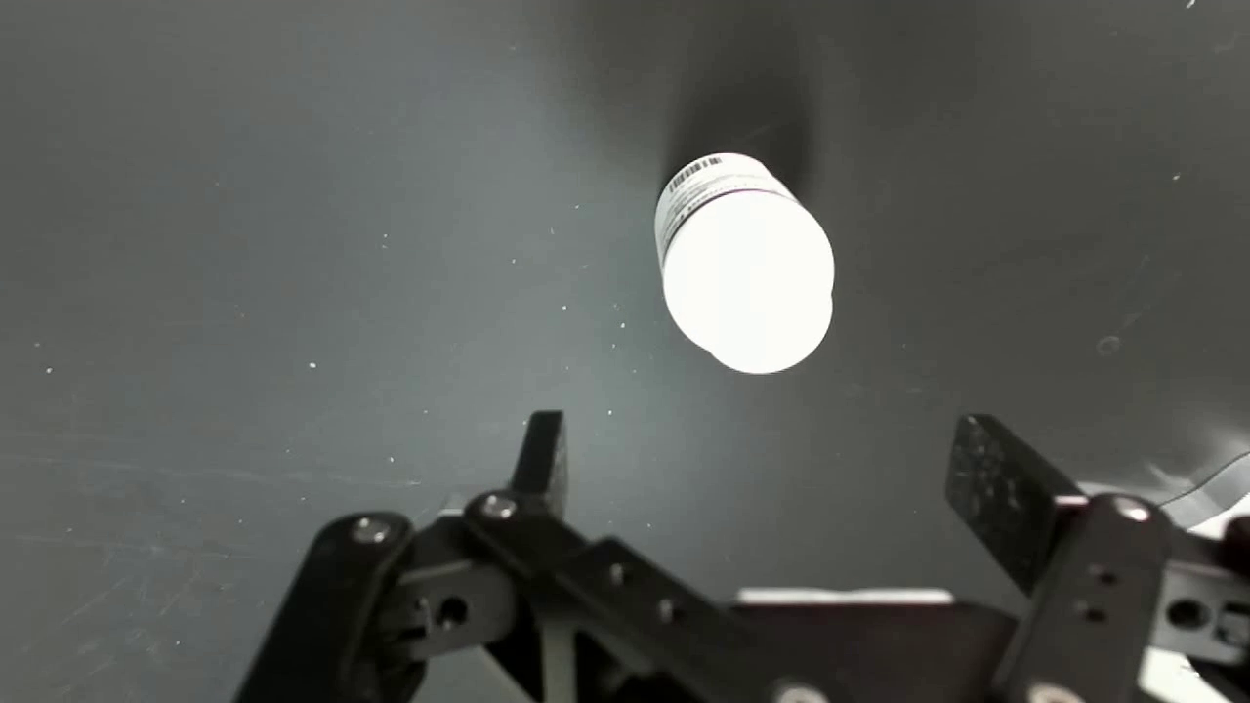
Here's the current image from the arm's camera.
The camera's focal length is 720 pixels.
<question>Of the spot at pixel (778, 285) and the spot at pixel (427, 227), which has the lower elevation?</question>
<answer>The spot at pixel (427, 227)</answer>
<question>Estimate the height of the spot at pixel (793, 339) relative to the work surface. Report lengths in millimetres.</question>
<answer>100 mm</answer>
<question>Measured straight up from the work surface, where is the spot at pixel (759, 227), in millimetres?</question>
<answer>87 mm</answer>
